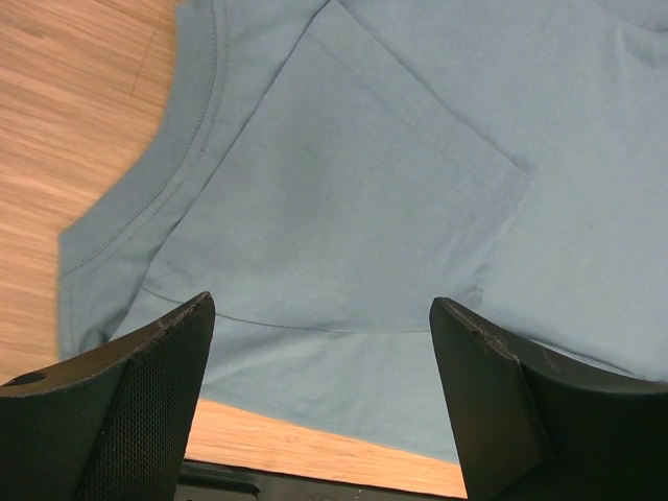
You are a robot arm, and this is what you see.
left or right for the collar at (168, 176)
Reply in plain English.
Looks like left.
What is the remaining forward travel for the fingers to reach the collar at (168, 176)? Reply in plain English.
The collar at (168, 176) is 110 millimetres ahead.
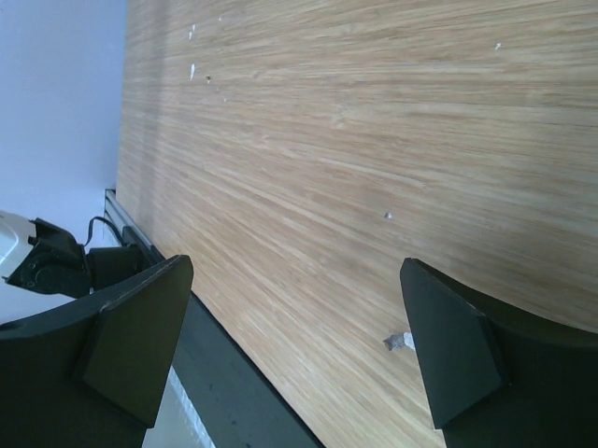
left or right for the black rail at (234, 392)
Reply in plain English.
Looks like left.
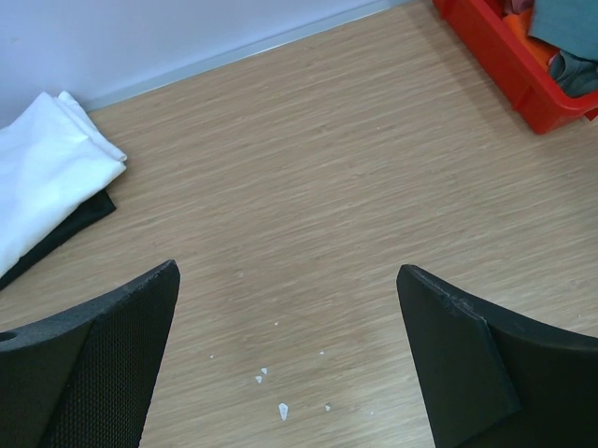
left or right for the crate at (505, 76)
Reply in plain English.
Looks like right.
